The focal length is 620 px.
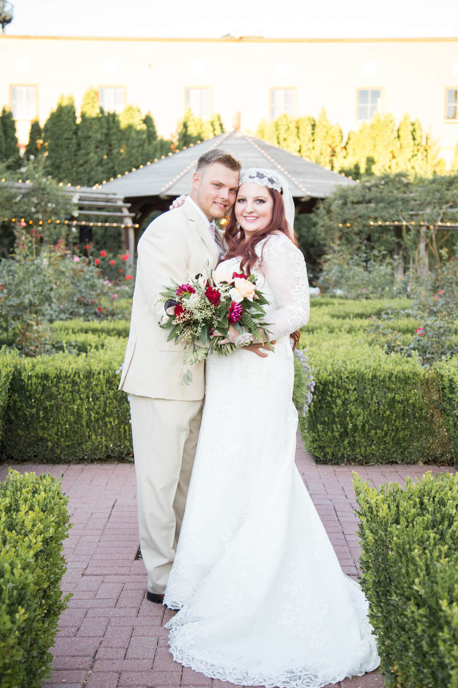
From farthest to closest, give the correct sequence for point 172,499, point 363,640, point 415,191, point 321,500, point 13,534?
point 415,191
point 321,500
point 172,499
point 363,640
point 13,534

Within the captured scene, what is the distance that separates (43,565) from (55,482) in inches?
24.4

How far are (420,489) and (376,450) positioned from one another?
8.29 ft

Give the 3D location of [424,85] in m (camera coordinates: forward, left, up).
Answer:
(20.95, -6.59, 8.70)

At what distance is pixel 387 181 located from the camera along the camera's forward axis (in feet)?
49.4

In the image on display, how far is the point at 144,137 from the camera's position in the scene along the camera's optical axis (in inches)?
714

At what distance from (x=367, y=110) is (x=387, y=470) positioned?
18668 mm

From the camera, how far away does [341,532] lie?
3.89m

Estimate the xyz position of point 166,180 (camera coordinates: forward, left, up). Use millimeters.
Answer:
(13906, 1389, 3662)

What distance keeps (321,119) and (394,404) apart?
15.3 metres

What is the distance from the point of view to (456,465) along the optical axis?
509 cm

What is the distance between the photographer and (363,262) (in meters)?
15.0

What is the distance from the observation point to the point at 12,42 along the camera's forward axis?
20.4 meters

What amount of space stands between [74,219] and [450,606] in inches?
582

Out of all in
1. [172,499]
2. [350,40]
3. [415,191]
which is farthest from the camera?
[350,40]

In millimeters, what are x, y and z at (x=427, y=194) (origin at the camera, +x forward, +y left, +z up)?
(14344, -4588, 3442)

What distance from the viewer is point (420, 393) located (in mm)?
5059

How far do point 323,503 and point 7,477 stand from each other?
232 centimetres

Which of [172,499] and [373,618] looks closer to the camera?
[373,618]

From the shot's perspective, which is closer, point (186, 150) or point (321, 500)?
point (321, 500)

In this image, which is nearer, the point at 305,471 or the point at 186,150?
the point at 305,471

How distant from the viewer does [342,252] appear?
14781mm

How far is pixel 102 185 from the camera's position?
15.9 m
